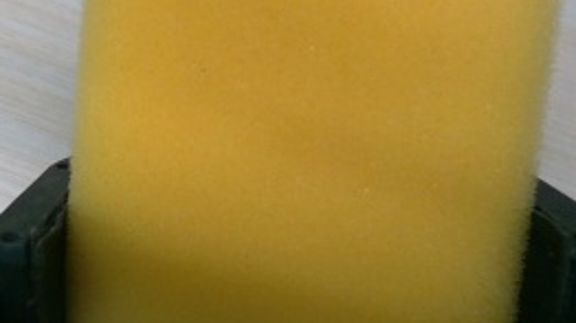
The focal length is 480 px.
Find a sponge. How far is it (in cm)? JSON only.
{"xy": [319, 20], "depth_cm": 6.7}
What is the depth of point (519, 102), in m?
0.07
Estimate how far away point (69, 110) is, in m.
0.15
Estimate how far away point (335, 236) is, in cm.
7.0
